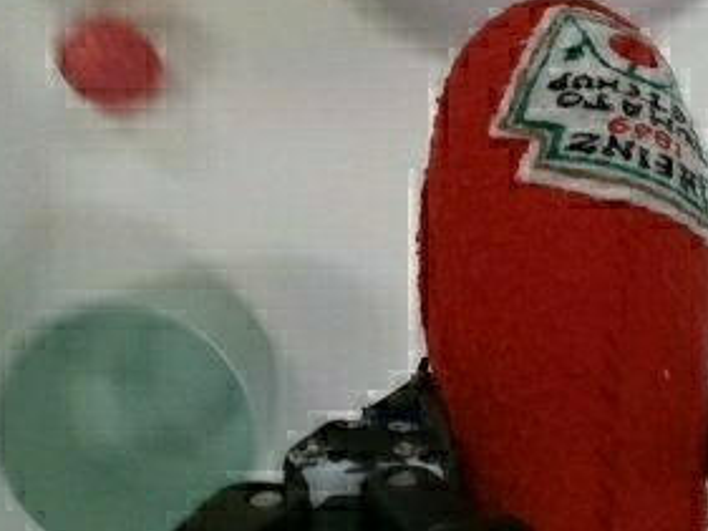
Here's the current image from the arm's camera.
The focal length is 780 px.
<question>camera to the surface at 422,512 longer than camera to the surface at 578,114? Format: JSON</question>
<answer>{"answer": false}</answer>
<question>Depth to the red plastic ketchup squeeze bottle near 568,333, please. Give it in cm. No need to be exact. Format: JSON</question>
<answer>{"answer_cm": 13}</answer>
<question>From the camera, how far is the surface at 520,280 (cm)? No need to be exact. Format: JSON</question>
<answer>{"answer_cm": 13}</answer>
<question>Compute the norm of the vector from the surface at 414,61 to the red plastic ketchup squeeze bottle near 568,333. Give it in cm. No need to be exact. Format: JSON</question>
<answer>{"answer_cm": 29}</answer>
